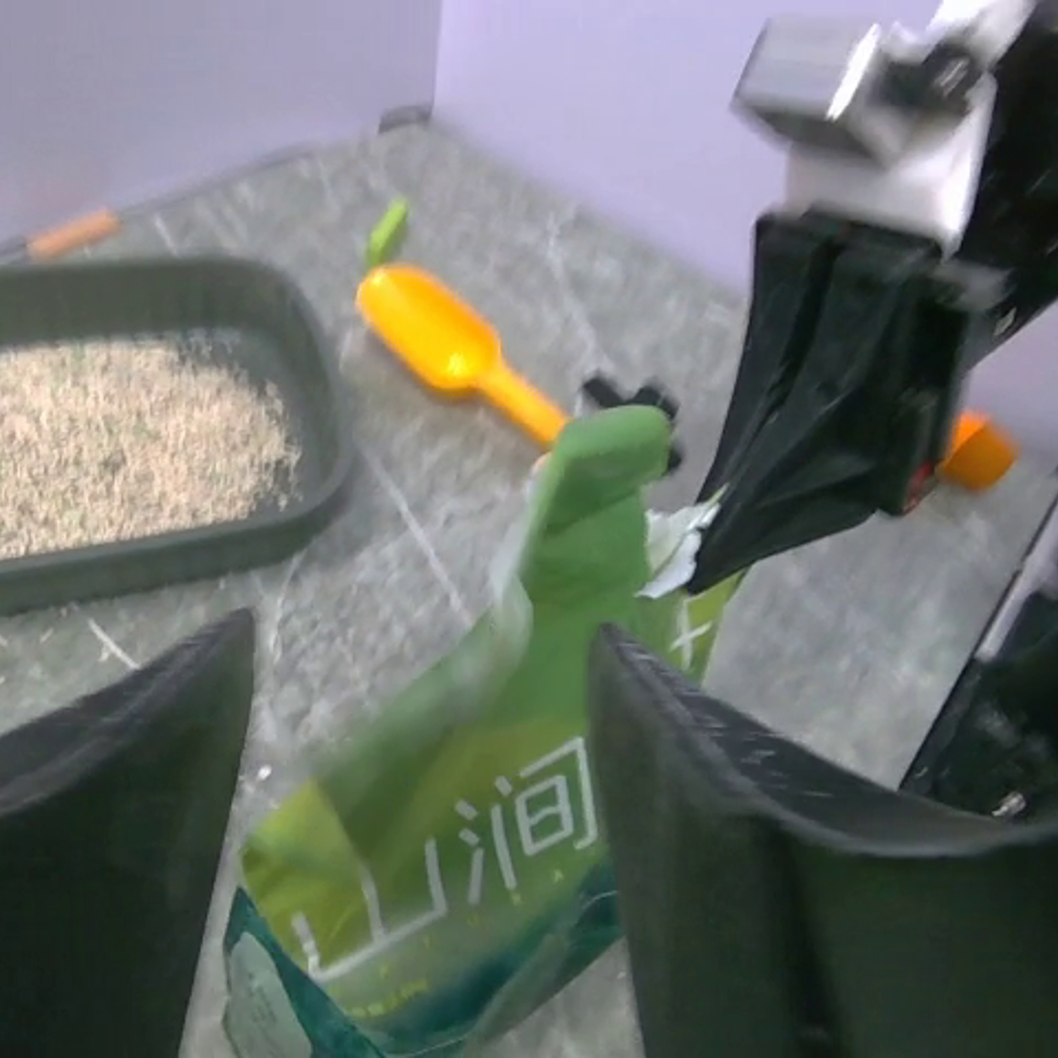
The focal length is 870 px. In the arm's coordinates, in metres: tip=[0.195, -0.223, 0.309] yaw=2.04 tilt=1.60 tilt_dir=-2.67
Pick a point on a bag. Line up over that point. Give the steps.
Bag: pixel (426, 891)
Spot straight below the gripper: (386, 833)
Offset right in the picture ≈ 0.013 m
Offset up in the picture ≈ -0.005 m
Picture right, in the arm's axes = (cos(yaw), sin(yaw)) = (cos(2.04), sin(2.04)) = (-0.452, 0.892)
Picture up, in the arm's axes = (-sin(yaw), cos(yaw)) = (-0.892, -0.452)
Move = offset right × picture right + offset up × picture up = 0.013 × (-0.452, 0.892) + (-0.005) × (-0.892, -0.452) = (-0.001, 0.014) m
Goal = tip + move = (0.195, -0.223) + (-0.001, 0.014) = (0.194, -0.209) m
Length of the move = √((-0.001)² + 0.014²) = 0.014 m
Lined up to begin with (within 0.02 m)? 0.014 < 0.02, so yes
